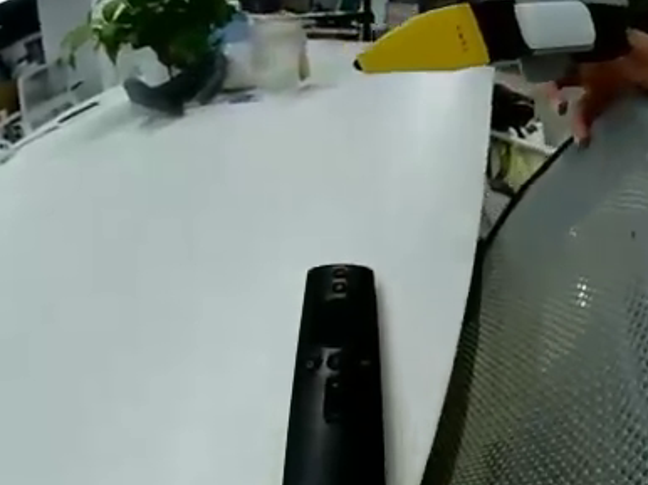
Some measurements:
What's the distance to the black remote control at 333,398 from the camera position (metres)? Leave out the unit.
0.120
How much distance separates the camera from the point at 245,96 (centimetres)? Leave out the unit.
56.0
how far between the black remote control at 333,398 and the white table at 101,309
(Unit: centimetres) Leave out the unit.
17.1
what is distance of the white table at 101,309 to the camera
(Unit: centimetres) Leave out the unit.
19.8
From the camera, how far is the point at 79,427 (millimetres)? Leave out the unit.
134
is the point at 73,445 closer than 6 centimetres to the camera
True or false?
False
